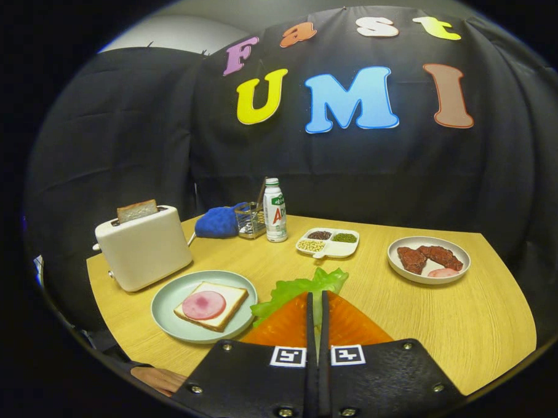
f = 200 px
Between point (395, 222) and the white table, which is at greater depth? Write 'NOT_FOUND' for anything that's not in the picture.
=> NOT_FOUND
Is there a light green plate in view?
=> yep
closer to camera: point (274, 216) or point (400, 243)?
=> point (400, 243)
Camera-to-point (181, 209) range, in cm?
=> 121.3 centimeters
